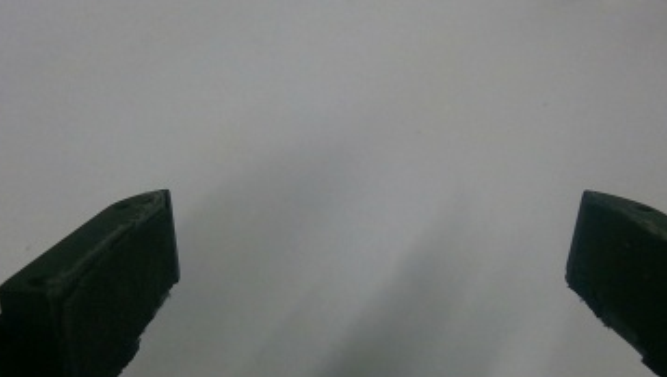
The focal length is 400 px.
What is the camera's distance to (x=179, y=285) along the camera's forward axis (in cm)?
15.3

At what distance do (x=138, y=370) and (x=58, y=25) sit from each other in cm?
19.6

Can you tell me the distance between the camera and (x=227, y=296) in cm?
15.2

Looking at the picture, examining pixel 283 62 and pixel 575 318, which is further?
pixel 283 62

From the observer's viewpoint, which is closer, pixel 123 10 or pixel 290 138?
pixel 290 138

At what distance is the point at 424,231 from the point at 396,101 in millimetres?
74

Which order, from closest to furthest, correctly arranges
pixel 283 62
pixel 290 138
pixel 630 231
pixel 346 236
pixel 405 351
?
pixel 630 231
pixel 405 351
pixel 346 236
pixel 290 138
pixel 283 62

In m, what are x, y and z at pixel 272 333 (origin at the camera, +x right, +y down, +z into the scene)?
(-0.022, 0.052, 0.146)

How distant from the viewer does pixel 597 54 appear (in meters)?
0.238

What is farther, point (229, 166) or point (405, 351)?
point (229, 166)

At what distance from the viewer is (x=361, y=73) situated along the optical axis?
0.217 metres

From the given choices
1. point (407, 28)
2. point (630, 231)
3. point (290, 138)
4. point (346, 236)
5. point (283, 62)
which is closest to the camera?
point (630, 231)

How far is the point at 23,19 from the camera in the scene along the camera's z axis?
0.224 m

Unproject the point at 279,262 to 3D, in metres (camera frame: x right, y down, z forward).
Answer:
(-0.021, 0.029, 0.160)

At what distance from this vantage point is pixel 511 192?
0.184 m

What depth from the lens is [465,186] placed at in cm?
18.4

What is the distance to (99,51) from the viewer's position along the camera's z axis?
214 mm

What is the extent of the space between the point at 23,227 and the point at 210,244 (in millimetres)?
75

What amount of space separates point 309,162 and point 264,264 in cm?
5.2

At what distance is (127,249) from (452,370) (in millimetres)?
119

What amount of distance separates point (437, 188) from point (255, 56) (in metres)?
0.121

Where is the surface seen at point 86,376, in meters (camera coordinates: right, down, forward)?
(-0.037, 0.028, 0.061)

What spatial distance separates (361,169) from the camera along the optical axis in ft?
0.607
